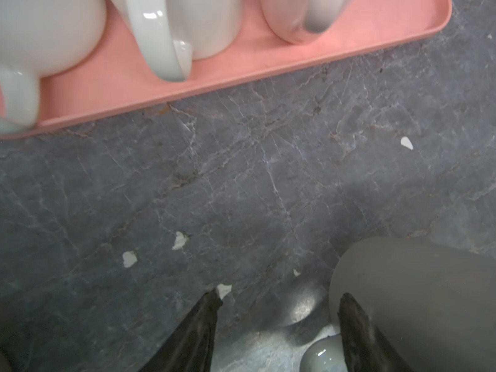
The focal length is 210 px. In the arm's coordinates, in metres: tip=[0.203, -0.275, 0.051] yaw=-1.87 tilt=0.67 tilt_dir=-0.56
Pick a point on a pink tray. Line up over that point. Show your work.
Pink tray: at (111, 84)
Going straight down, the gripper lands at: (262, 278)
Error right in the picture ≈ -0.101 m
Error up in the picture ≈ 0.118 m
Picture right, in the arm's axes = (cos(yaw), sin(yaw)) = (cos(-1.87), sin(-1.87)) = (-0.295, -0.956)
Picture up, in the arm's axes = (-sin(yaw), cos(yaw)) = (0.956, -0.295)
Move = error right × picture right + error up × picture up = -0.101 × (-0.295, -0.956) + 0.118 × (0.956, -0.295) = (0.143, 0.062) m
Goal = tip + move = (0.203, -0.275) + (0.143, 0.062) = (0.346, -0.213) m
Distance to move = √(0.143² + 0.062²) = 0.156 m
Already lined up (within 0.02 m)? 0.156 ≥ 0.02, so no
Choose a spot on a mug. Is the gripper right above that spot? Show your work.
Mug: at (34, 37)
Going straight down, the gripper lands at: (262, 278)
Error right in the picture ≈ -0.122 m
Error up in the picture ≈ 0.120 m
Picture right, in the arm's axes = (cos(yaw), sin(yaw)) = (cos(-1.87), sin(-1.87)) = (-0.295, -0.956)
Picture up, in the arm's axes = (-sin(yaw), cos(yaw)) = (0.956, -0.295)
Move = error right × picture right + error up × picture up = -0.122 × (-0.295, -0.956) + 0.120 × (0.956, -0.295) = (0.151, 0.081) m
Goal = tip + move = (0.203, -0.275) + (0.151, 0.081) = (0.354, -0.194) m
Distance to move = √(0.151² + 0.081²) = 0.171 m
Lined up (within 0.02 m)? 0.171 ≥ 0.02, so no
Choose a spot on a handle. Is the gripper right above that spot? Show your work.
Handle: at (157, 22)
Going straight down, the gripper lands at: (262, 278)
Error right in the picture ≈ -0.054 m
Error up in the picture ≈ 0.111 m
Picture right, in the arm's axes = (cos(yaw), sin(yaw)) = (cos(-1.87), sin(-1.87)) = (-0.295, -0.956)
Picture up, in the arm's axes = (-sin(yaw), cos(yaw)) = (0.956, -0.295)
Move = error right × picture right + error up × picture up = -0.054 × (-0.295, -0.956) + 0.111 × (0.956, -0.295) = (0.122, 0.019) m
Goal = tip + move = (0.203, -0.275) + (0.122, 0.019) = (0.325, -0.256) m
Distance to move = √(0.122² + 0.019²) = 0.123 m
Lined up (within 0.02 m)? 0.123 ≥ 0.02, so no
